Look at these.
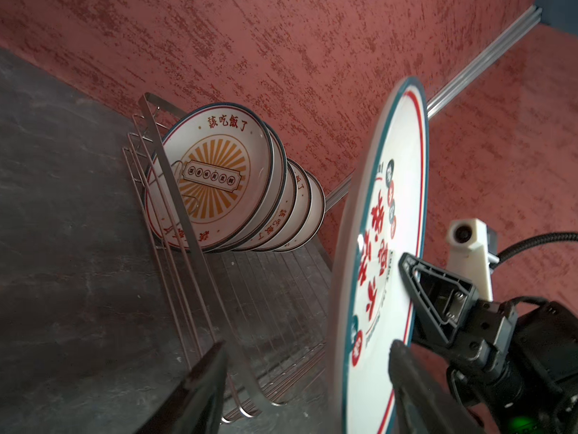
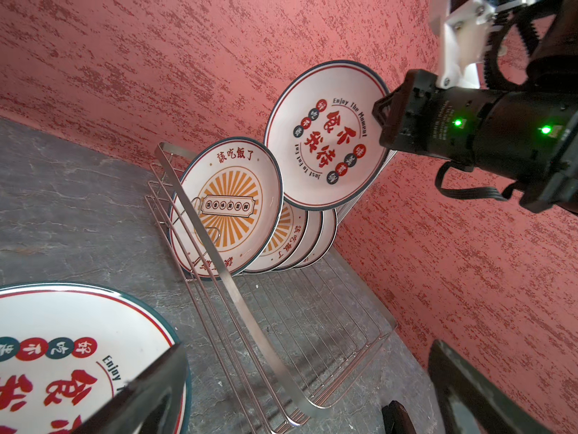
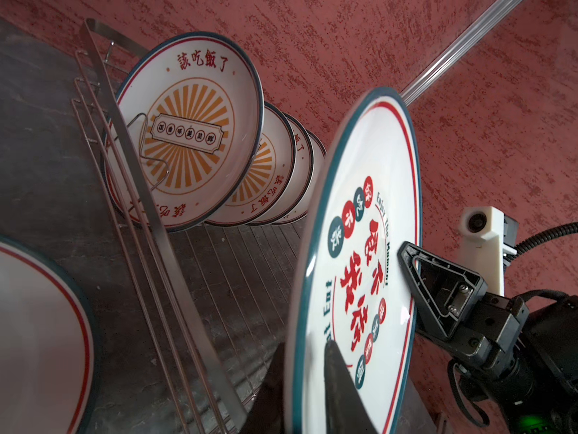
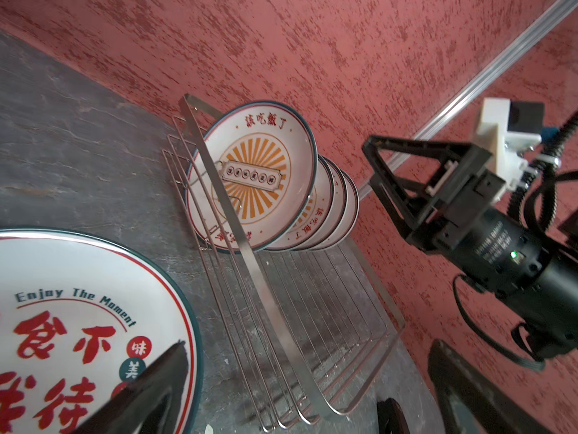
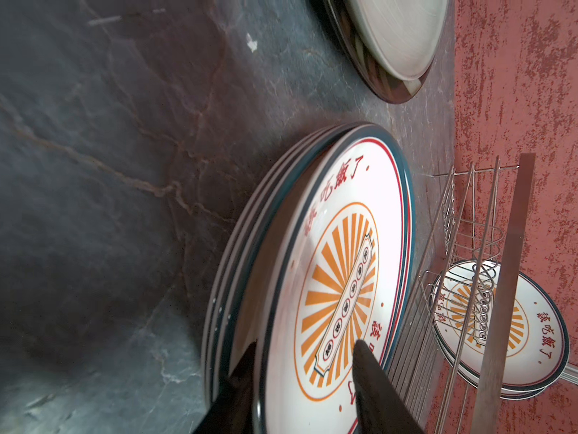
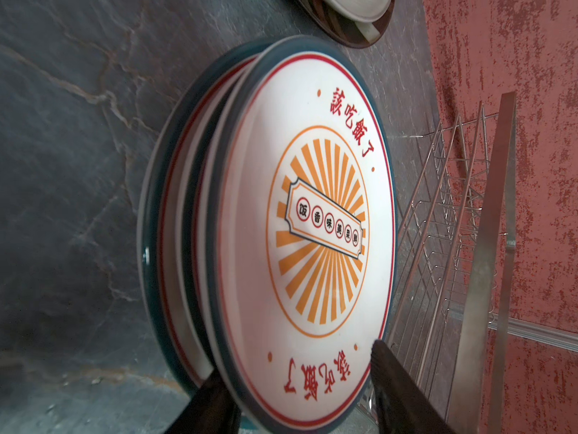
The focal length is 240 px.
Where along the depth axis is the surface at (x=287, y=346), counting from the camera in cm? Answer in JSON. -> {"result_cm": 10.6}
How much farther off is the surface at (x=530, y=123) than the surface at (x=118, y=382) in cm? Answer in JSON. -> {"result_cm": 27.2}
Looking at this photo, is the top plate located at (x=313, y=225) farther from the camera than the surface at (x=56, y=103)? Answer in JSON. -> {"result": true}
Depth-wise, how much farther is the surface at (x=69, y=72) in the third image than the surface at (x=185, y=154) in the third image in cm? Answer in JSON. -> {"result_cm": 9.5}
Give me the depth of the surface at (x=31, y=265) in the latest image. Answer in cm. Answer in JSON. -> {"result_cm": 9.3}
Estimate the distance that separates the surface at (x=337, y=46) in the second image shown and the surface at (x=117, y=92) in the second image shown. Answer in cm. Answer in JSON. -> {"result_cm": 46.7}
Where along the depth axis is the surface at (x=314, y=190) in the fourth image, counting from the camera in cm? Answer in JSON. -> {"result_cm": 40.2}
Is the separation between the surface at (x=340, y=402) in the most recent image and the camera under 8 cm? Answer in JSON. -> {"result": false}
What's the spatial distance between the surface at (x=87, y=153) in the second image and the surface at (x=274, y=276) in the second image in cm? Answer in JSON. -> {"result_cm": 39.3}
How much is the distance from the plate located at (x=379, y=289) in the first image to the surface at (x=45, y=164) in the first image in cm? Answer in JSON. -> {"result_cm": 39.2}
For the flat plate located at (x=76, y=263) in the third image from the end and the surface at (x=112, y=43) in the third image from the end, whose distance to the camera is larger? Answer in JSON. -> {"result": "surface at (x=112, y=43) in the third image from the end"}
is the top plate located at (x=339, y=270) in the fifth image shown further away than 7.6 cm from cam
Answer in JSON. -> {"result": true}
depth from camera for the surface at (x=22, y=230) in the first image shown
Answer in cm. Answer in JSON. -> {"result_cm": 25.2}
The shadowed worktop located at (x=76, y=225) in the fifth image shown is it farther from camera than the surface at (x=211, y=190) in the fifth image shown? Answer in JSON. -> {"result": false}
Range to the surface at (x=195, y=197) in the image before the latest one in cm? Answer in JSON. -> {"result_cm": 10.7}
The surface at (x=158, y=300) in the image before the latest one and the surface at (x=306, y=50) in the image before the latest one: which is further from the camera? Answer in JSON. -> {"result": "surface at (x=306, y=50) in the image before the latest one"}
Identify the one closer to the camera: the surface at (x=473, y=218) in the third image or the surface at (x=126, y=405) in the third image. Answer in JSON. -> {"result": "surface at (x=126, y=405) in the third image"}
